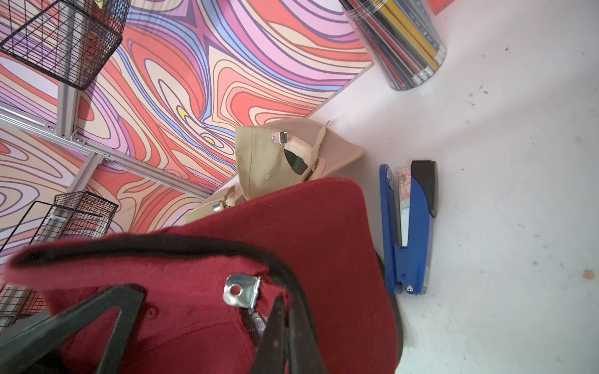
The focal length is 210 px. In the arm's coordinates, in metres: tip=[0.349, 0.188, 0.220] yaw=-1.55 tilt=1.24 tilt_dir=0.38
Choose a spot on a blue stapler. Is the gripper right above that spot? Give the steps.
Blue stapler: pixel (409, 226)
Where the gripper would land: (435, 330)
Offset right in the image ≈ 0.013 m (measured parallel to the ground, though from here the point appears left of the landing spot)
Offset up in the image ≈ 0.094 m
Image right, in the arm's axes = (cos(yaw), sin(yaw)) = (cos(-1.55), sin(-1.55)) = (0.021, -1.000)
Image up, in the arm's axes = (-sin(yaw), cos(yaw)) = (1.000, 0.021)
Move = offset right × image right + offset up × image up = 0.013 × (0.021, -1.000) + 0.094 × (1.000, 0.021) = (0.094, -0.011) m
Goal = tip + move = (0.349, 0.188) + (0.094, -0.011) = (0.443, 0.177) m
Length of the move = √(0.094² + (-0.011)²) = 0.095 m
Lined up (within 0.02 m)? 0.095 ≥ 0.02, so no
